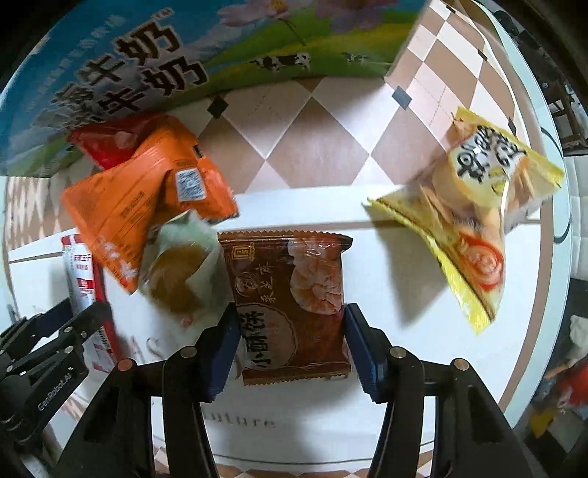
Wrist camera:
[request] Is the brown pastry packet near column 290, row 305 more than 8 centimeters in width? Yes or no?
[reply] No.
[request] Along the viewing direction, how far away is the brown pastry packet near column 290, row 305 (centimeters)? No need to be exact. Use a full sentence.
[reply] The distance between the camera and the brown pastry packet near column 290, row 305 comes out to 11 centimeters.
